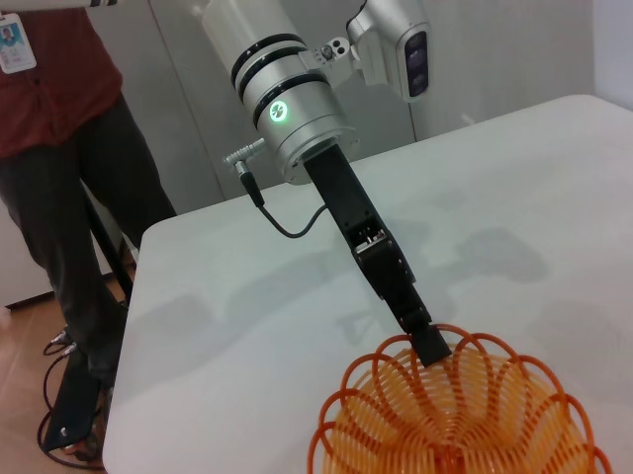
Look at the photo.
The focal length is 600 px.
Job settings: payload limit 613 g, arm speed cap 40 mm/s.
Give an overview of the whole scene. A silver and black robot arm reaches down over a white table, with its black gripper at the rim of an orange woven basket. A person in a dark red top and dark trousers stands at the left, with an ID badge visible. Grey panels stand behind the table, and brown flooring and cables can be seen at the lower left.
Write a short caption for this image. Robot arm reaching into an orange woven basket
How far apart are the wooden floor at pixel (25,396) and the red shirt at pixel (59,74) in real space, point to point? Looks like 0.98 m.
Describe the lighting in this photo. Bright, with soft shadows on the table.
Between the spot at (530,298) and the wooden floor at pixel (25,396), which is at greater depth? The wooden floor at pixel (25,396) is further away.
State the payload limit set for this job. 613 g
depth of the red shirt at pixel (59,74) About 1.12 m from the camera.
